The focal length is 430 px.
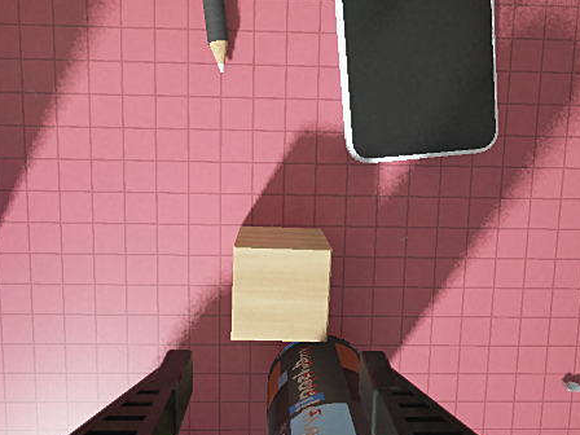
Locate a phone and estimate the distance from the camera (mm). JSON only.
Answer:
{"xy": [414, 13], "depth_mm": 191}

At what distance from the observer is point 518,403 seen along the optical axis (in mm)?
239

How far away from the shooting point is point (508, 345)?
0.232m

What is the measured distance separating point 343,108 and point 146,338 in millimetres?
153

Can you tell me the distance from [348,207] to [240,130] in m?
0.066

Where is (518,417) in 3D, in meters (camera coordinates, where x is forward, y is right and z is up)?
(0.240, 0.123, -0.107)

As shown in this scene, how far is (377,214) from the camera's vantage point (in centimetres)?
21.6

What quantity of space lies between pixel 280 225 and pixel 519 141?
12.7cm

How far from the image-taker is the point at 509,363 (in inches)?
9.22

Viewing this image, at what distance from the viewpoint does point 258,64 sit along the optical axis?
20.0cm

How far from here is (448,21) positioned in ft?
0.631

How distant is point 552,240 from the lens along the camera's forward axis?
223 millimetres

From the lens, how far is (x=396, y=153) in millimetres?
203

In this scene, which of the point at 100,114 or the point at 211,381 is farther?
the point at 211,381

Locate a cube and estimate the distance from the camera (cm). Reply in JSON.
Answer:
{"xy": [281, 284], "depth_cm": 17.8}

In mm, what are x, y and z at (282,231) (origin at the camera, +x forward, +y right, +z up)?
(206, -4, -6)

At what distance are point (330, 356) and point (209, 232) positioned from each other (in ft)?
0.270

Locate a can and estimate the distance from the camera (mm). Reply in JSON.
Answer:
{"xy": [320, 425], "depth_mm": 155}

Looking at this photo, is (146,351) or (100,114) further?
(146,351)
